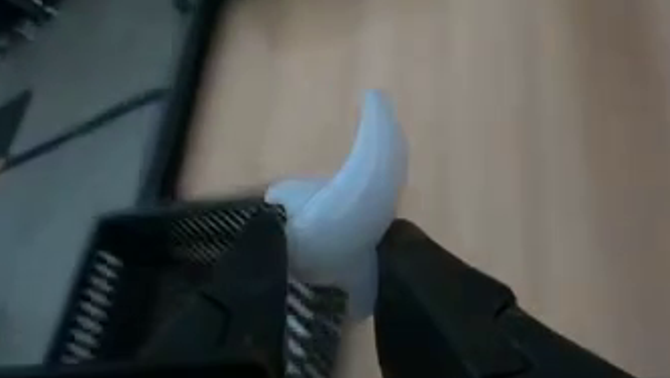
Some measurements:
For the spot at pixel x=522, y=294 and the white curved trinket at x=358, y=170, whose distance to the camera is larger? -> The spot at pixel x=522, y=294, it's more distant.
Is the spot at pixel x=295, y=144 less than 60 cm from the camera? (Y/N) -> Y
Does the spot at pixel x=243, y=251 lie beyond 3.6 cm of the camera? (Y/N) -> Y
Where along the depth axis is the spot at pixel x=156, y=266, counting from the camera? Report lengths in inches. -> Roughly 13.9 in from the viewpoint.
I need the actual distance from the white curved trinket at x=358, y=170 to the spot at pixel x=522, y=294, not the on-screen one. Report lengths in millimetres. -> That's roughly 153 mm.
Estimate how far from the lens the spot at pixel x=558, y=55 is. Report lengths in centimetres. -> Roughly 26.6 cm from the viewpoint.
